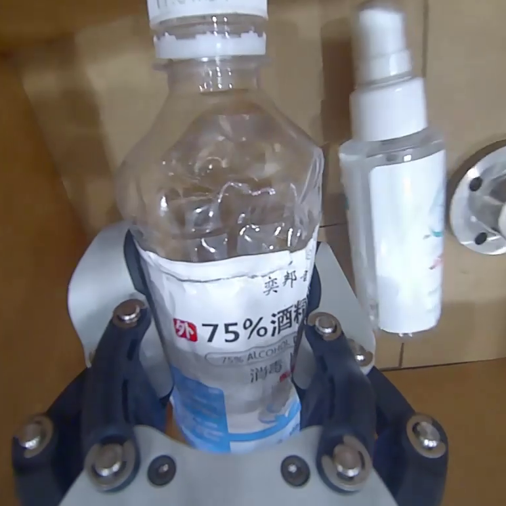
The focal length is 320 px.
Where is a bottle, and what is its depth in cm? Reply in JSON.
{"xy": [219, 191], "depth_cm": 7.6}
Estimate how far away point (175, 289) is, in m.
0.088
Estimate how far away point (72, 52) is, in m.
0.134
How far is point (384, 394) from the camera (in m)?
0.081
